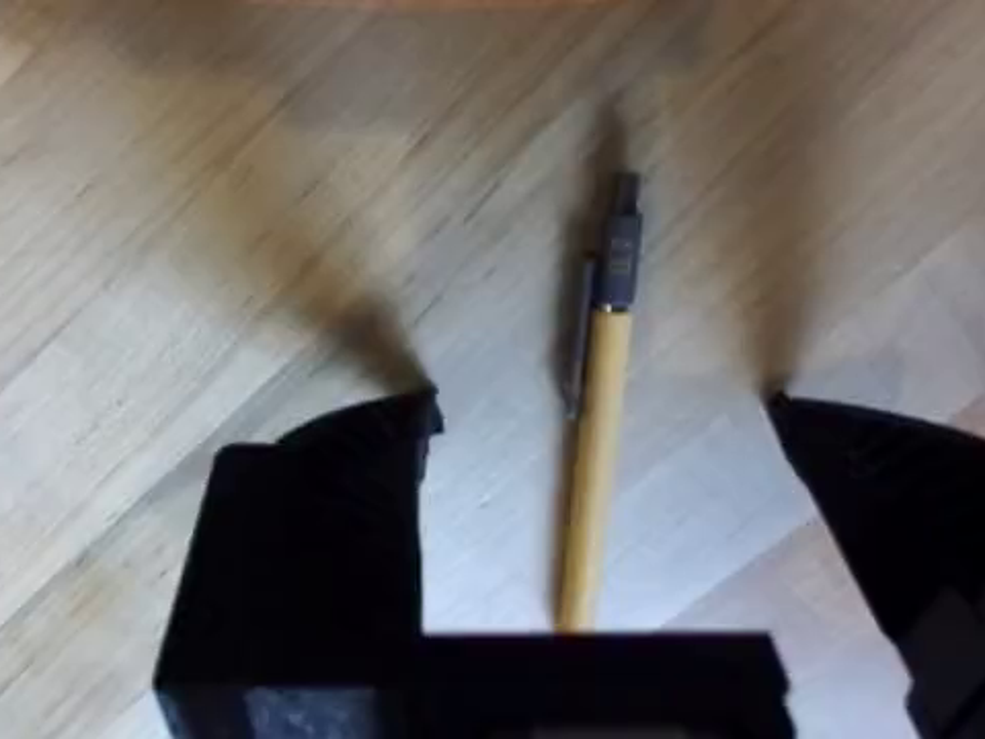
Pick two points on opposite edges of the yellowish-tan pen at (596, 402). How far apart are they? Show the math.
True span ≈ 1.3 cm
Opposite edges: (569, 399), (620, 405)
Span in pixels = √((620 - 569)² + (405 - 399)²) = 51 px
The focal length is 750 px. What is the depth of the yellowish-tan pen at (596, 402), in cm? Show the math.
Depth = focal length · true span / span in pixels = 750 · 1.3 / 51 = 19.1 cm
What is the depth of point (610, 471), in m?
0.20
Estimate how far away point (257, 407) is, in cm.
19.9
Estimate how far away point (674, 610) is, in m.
0.23
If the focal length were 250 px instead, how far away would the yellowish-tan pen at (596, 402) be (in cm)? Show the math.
Depth = focal length · true span / span in pixels = 250 · 1.3 / 51 = 6.4 cm
